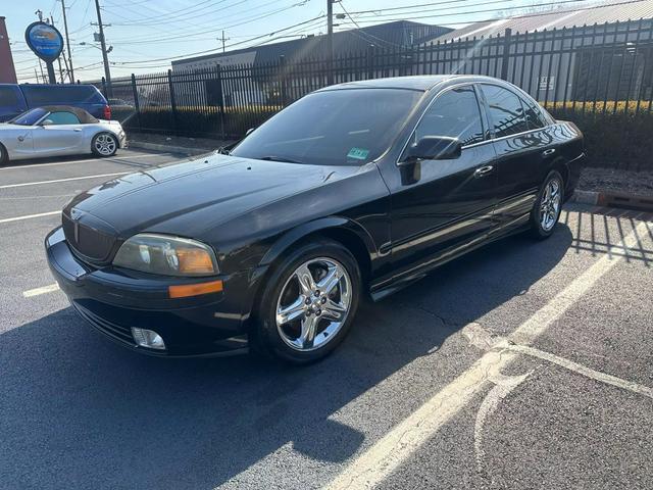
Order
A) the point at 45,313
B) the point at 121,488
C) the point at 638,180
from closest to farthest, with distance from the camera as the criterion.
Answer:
the point at 121,488 → the point at 45,313 → the point at 638,180

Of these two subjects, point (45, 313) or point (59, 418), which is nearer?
point (59, 418)

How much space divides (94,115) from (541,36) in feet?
40.3

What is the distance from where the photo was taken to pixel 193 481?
2117mm

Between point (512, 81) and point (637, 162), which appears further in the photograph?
point (512, 81)

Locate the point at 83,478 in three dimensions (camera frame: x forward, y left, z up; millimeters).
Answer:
(2137, 1056, -1011)

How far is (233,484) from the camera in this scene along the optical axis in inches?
82.8

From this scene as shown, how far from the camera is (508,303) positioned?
3.70 m

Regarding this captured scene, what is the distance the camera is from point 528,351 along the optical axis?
304 centimetres

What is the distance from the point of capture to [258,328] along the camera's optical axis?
2.65m

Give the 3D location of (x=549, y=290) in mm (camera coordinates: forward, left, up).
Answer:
(3906, -1768, -360)

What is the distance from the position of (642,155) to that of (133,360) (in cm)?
752

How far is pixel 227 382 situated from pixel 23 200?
21.5 feet

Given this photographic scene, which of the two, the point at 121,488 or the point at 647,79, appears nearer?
the point at 121,488

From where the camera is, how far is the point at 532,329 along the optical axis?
331 centimetres

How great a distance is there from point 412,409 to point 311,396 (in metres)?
0.54

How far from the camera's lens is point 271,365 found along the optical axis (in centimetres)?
296

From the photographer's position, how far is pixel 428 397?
2.62m

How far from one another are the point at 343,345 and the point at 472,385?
0.84 m

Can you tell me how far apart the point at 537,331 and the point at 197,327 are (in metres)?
2.21

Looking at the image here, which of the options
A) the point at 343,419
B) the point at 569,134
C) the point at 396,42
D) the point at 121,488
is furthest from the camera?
the point at 396,42

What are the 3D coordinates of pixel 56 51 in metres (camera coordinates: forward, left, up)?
(19.08, 10.45, 7.49)

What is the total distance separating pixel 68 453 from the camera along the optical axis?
2283 mm
